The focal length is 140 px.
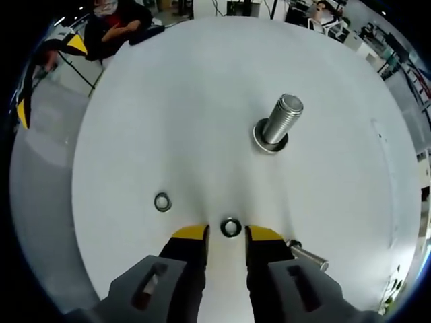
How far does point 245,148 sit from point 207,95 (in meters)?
0.082

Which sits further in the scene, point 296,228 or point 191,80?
point 191,80

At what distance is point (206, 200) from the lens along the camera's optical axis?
0.129m

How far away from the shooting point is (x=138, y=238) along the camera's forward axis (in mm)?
118

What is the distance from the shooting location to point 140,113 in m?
0.159

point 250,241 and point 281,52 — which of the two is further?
point 281,52

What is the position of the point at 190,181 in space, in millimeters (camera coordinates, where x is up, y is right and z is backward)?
(-17, -29, -134)

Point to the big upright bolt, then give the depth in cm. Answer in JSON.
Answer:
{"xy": [280, 122], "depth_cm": 9.3}

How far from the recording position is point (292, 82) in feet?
0.557

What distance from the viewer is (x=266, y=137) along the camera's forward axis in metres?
0.121

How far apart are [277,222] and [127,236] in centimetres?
15.9

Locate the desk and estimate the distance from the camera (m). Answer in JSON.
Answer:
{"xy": [169, 101], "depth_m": 0.161}

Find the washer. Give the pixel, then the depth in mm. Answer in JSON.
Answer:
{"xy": [231, 227], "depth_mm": 122}

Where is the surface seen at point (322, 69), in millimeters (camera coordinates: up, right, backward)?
(195, 208, -187)

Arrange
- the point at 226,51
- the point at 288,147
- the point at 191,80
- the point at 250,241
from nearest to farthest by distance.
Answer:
the point at 250,241, the point at 288,147, the point at 191,80, the point at 226,51

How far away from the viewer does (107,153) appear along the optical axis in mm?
145

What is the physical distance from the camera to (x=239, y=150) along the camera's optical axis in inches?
5.56

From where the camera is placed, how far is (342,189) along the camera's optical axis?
0.127 m

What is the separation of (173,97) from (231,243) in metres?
0.178

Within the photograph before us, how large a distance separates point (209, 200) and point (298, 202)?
88mm
